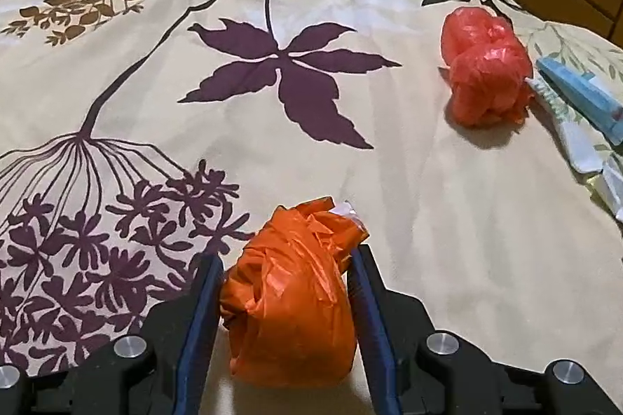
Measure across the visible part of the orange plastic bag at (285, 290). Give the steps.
Real size ≈ 3.1 cm
Edge pixels: (223, 284), (347, 297)
Size in pixels = sqrt((347 - 223)^2 + (297 - 284)^2) = 125 px
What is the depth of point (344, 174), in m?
0.188
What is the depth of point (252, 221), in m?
0.168
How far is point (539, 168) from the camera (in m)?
0.196
